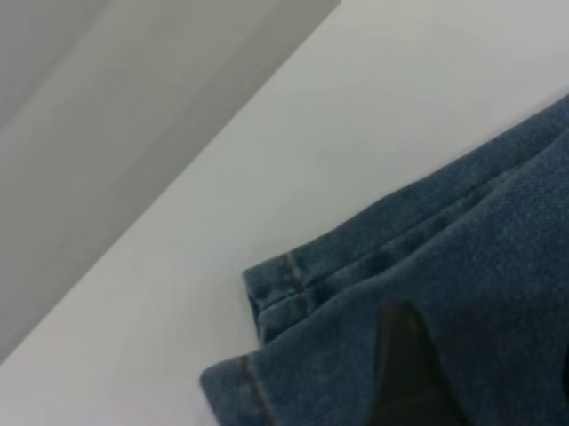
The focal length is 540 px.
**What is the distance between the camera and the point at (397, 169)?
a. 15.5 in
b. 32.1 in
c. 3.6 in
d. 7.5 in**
d

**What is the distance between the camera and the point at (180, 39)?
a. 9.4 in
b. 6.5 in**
a

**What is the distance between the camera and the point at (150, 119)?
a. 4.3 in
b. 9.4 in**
b

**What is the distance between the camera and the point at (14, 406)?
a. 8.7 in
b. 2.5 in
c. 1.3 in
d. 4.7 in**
a

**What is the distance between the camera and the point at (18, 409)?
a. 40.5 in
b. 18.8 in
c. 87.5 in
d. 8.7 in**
d

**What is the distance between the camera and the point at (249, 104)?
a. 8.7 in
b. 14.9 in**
a

